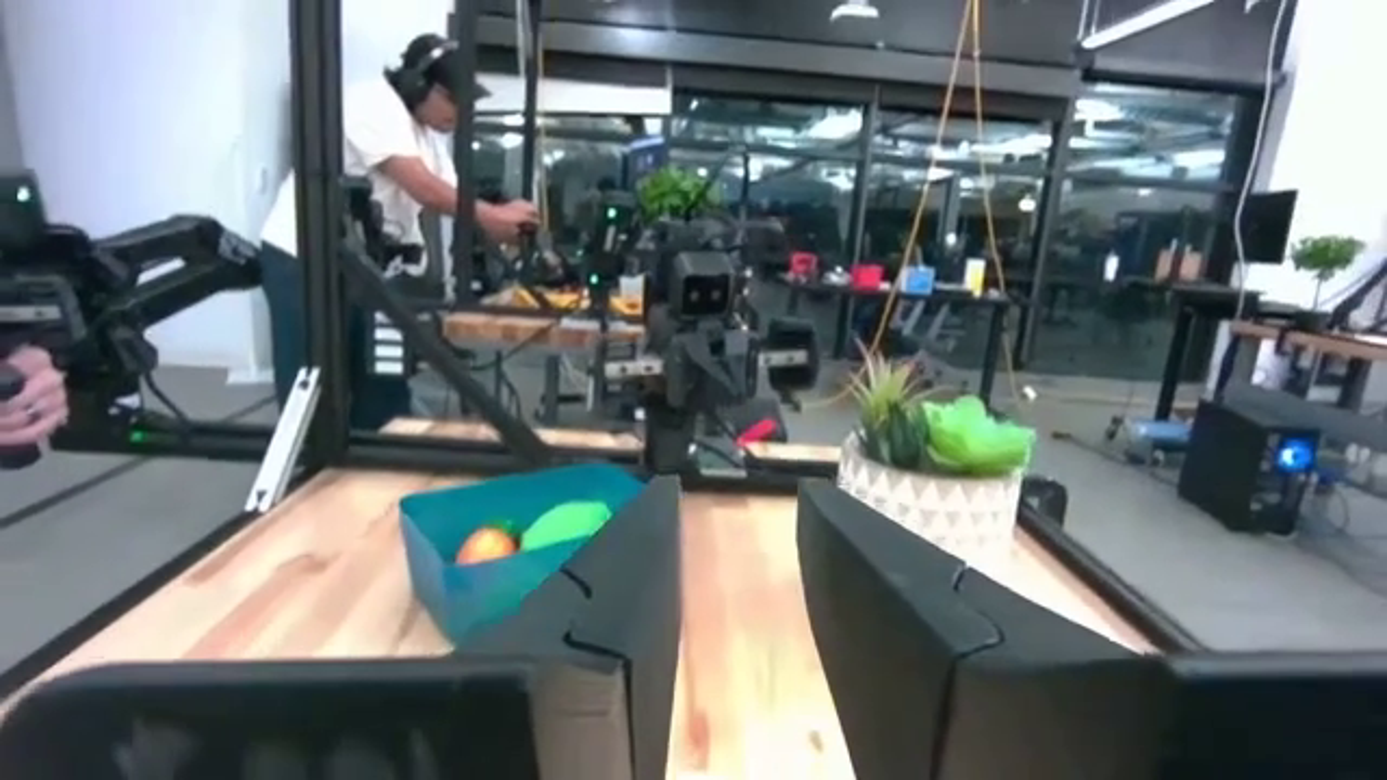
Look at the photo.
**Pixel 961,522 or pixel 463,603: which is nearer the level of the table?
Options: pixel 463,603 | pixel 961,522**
pixel 463,603

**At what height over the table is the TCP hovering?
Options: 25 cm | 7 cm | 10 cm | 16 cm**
25 cm

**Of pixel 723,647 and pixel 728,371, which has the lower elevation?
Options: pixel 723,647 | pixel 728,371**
pixel 723,647

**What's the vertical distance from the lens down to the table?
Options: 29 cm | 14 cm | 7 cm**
29 cm

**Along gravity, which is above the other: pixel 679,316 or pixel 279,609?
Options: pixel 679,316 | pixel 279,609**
pixel 679,316

